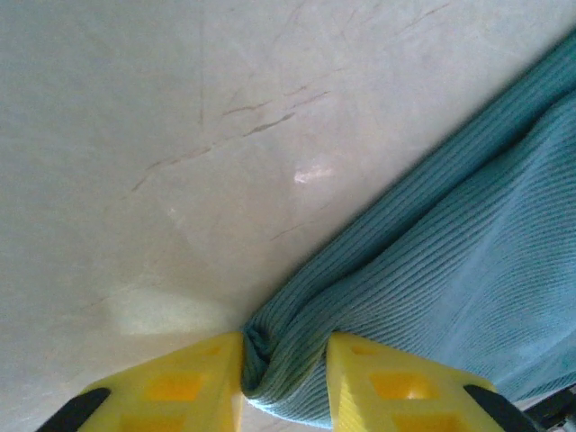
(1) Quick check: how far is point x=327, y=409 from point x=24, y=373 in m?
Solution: 0.074 meters
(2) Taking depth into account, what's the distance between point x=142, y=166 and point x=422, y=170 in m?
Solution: 0.063 meters
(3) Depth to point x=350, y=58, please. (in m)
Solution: 0.065 meters
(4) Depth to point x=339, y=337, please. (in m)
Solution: 0.084 meters
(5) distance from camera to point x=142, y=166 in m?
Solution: 0.061 meters
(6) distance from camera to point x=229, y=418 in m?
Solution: 0.071 meters
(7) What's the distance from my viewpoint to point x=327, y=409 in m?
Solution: 0.096 meters
